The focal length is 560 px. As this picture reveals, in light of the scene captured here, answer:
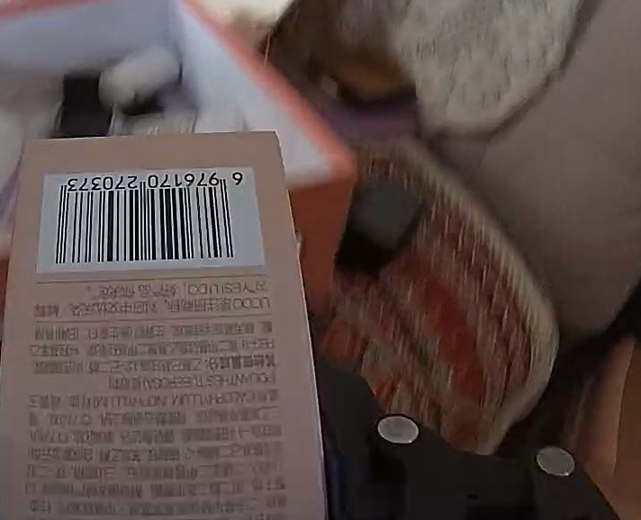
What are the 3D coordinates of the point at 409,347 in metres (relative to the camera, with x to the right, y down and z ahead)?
(0.073, 0.070, 0.435)

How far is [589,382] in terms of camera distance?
666mm

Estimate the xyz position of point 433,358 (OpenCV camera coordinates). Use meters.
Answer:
(0.094, 0.080, 0.440)

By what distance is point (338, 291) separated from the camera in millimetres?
440

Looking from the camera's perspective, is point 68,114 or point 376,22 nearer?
point 68,114

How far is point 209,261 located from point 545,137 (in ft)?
1.60

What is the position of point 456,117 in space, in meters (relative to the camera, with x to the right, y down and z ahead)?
(0.149, -0.143, 0.560)

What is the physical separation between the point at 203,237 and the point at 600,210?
0.50 metres

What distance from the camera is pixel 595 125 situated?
18.20 inches

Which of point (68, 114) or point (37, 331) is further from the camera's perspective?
point (68, 114)

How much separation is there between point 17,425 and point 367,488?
0.06 meters

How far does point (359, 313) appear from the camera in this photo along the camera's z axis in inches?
17.18

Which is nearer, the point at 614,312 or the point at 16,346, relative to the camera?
the point at 16,346

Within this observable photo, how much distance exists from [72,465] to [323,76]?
1.849 feet

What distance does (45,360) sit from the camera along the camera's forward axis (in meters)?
0.08

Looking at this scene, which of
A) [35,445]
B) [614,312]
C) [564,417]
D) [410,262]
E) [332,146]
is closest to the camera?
[35,445]

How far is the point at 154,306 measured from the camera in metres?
0.09

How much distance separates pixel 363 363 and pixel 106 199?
34.1cm

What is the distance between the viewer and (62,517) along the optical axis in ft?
0.23

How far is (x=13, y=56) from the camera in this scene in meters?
0.47

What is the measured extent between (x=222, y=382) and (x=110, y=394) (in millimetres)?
18

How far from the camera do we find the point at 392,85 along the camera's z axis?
58.7 cm

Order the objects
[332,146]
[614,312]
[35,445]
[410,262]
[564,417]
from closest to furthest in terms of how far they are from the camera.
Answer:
[35,445]
[332,146]
[410,262]
[614,312]
[564,417]
